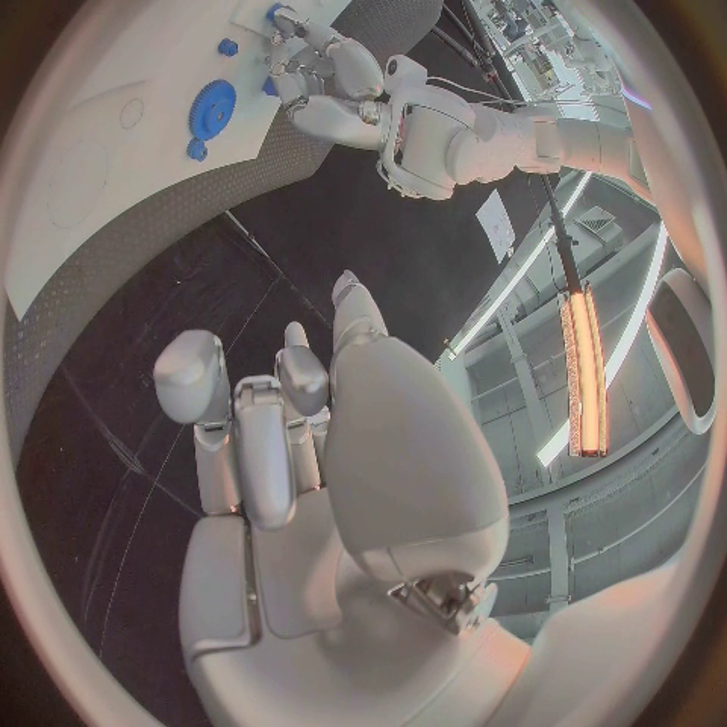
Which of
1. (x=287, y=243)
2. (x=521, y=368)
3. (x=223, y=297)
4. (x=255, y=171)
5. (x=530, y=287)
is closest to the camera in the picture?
(x=255, y=171)

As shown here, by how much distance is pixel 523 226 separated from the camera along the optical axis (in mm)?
953

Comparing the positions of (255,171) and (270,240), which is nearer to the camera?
(255,171)

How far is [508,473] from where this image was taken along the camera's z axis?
2038 mm

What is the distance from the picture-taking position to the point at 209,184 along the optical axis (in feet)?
0.735

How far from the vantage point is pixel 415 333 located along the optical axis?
119.2 cm

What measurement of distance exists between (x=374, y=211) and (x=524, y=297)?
2910mm

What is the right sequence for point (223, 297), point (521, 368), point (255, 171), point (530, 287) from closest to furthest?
point (255, 171) → point (223, 297) → point (521, 368) → point (530, 287)

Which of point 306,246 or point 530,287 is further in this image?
point 530,287

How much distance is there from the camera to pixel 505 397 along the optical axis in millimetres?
2432

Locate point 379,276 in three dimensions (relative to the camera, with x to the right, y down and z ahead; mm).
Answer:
(119, -364, 1027)

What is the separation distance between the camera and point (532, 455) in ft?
6.069

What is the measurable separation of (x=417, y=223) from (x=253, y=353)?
92.7 cm

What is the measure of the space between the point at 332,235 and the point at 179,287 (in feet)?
2.340

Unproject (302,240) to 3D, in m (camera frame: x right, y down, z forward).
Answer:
(-0.266, -0.483, 0.908)

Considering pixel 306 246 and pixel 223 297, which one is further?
pixel 306 246

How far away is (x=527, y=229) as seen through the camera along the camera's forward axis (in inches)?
37.74

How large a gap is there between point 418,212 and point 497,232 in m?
0.539

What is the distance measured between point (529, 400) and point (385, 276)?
1.968 meters

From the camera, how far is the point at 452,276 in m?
1.062

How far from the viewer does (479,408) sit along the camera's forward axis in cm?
273.2

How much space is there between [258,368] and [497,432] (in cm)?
293.9

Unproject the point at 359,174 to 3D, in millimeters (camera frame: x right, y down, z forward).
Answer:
(14, -710, 805)
